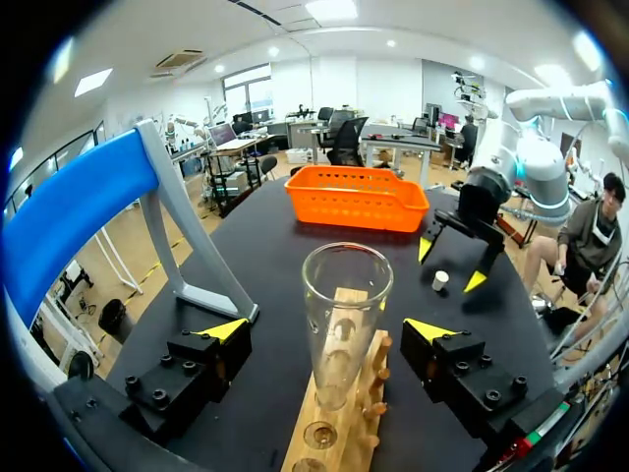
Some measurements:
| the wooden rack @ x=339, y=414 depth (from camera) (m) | 0.10 |
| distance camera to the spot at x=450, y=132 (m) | 3.21 |
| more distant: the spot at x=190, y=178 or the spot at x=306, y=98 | spot at x=306, y=98 |
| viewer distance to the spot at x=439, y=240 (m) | 0.39 |
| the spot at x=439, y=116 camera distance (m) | 3.69 |
